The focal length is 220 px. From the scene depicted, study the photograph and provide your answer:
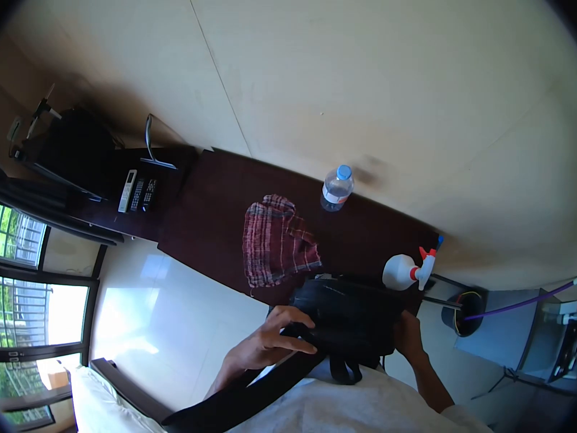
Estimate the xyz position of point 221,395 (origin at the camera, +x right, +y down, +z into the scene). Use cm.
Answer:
(-10.6, 28.6, 25.7)

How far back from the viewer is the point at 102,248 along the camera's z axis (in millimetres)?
1355

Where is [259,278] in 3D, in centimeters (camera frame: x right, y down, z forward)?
(-8.4, 17.9, 62.1)

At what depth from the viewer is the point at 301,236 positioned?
628mm

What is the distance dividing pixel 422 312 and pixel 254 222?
1.282m

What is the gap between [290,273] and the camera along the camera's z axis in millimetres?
623

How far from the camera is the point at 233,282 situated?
618 millimetres

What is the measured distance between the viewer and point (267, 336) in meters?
0.289

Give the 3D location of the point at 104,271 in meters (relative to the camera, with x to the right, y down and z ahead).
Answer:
(-1.539, 0.454, 1.347)

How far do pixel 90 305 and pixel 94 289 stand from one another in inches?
6.90

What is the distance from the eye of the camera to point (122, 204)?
0.746 m

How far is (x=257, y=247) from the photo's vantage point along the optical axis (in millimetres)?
646

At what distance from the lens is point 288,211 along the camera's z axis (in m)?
0.665

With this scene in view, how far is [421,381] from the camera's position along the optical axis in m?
0.301

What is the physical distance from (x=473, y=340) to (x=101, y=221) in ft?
7.824

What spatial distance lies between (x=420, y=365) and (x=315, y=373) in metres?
0.246
